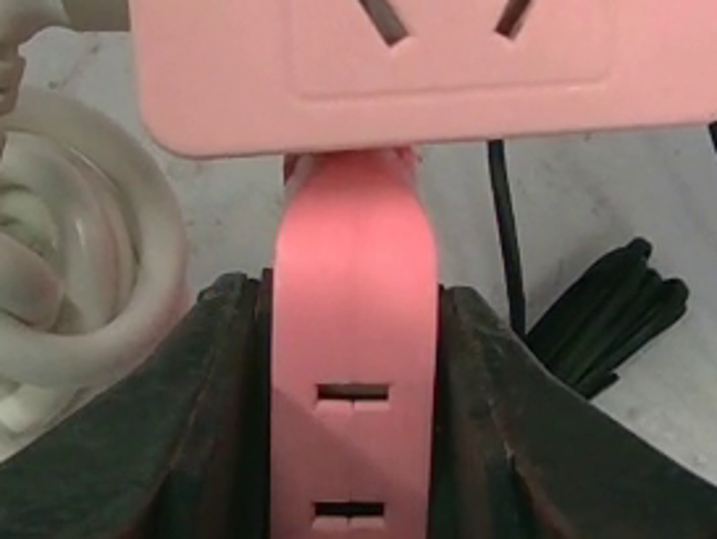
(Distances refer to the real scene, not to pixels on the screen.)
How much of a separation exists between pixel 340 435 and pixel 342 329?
11mm

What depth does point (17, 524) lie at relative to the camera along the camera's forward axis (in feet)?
0.24

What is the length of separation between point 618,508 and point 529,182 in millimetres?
181

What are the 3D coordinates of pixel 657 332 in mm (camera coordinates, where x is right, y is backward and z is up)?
(62, -239, -13)

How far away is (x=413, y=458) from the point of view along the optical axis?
0.389ft

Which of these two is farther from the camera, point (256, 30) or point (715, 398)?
point (715, 398)

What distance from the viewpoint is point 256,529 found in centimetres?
12.5

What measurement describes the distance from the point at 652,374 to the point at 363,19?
152mm

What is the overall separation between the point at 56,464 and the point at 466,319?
0.05m

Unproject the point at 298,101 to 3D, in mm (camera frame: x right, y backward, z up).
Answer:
(-6, -108, 16)

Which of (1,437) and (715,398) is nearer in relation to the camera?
(1,437)

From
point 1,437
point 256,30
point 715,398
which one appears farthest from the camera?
point 715,398

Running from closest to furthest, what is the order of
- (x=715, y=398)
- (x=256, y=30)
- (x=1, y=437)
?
1. (x=256, y=30)
2. (x=1, y=437)
3. (x=715, y=398)

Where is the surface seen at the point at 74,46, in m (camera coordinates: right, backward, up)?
(-0.069, -0.273, 0.054)

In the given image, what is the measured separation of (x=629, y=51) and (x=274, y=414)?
5.0 cm

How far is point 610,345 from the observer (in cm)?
23.6

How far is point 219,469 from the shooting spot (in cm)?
10.0

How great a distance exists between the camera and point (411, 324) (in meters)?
0.12

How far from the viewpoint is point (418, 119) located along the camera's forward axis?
4.29 inches

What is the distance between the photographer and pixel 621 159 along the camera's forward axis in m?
0.25

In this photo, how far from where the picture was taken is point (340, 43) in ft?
0.35

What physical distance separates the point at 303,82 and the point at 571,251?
149 mm
